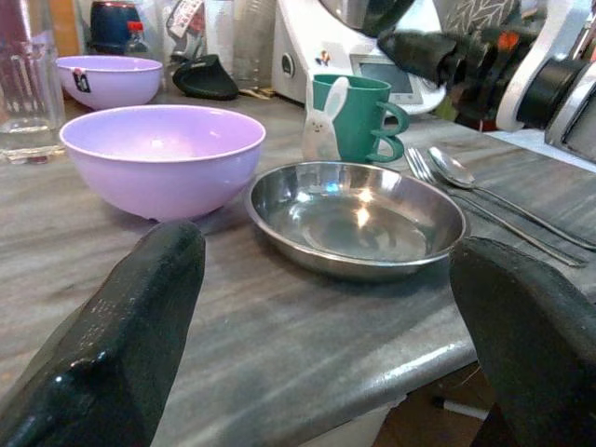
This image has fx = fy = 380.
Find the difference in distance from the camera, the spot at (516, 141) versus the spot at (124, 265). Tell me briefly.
Around 55.7 cm, I think.
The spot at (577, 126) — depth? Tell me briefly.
The camera is 23.5 cm from the spot at (577, 126).
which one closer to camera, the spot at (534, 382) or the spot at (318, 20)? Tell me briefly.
The spot at (534, 382) is closer to the camera.
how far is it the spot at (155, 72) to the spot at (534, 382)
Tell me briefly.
Roughly 56.9 cm.
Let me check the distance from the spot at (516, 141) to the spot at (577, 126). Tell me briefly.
They're about 44.3 cm apart.
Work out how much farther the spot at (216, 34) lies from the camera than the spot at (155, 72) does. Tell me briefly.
13.7 cm farther.
